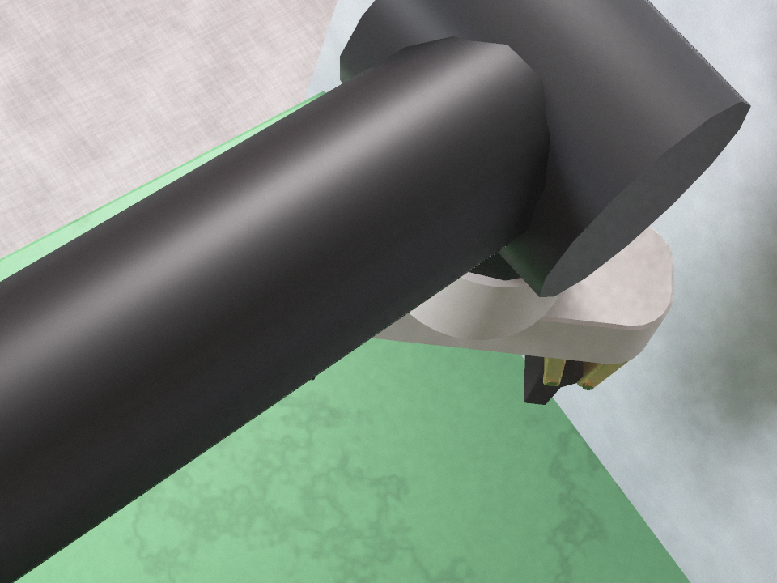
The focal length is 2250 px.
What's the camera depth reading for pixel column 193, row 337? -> about 593 millimeters
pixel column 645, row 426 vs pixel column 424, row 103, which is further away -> pixel column 645, row 426
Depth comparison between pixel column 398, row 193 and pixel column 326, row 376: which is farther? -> pixel column 326, row 376
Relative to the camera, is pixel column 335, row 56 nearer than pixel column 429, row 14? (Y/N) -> N
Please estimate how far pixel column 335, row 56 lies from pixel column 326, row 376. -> about 169 millimeters
